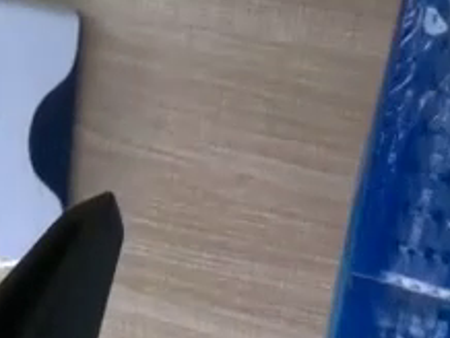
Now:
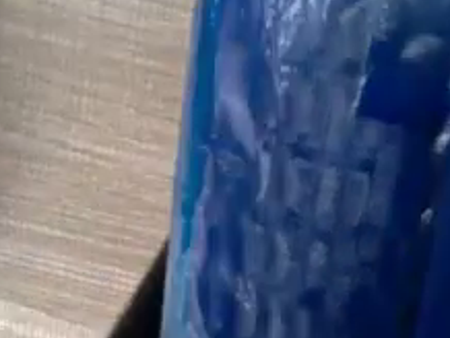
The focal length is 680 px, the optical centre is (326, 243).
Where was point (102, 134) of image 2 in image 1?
[184, 140]
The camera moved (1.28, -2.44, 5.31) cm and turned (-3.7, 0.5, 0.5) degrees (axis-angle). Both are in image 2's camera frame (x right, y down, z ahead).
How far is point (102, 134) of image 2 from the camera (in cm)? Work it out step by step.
Match in image 1: (184, 140)
Lens distortion: small
Without the rotation = (184, 140) rotated by (3.7, -0.5, -0.5) degrees = (175, 96)
Disparity in x = 175 − 102 = 73 px
Pixels from centre = 175 − 326 = -151 px
Depth = (focal length × move right − pixels from centre × move ahead) ÷ disparity = (680 × 1.28 − (-151) × 5.31) ÷ 73 = (870.4 − (-801.81)) ÷ 73 = 1672.21 ÷ 73 = 22.9 cm
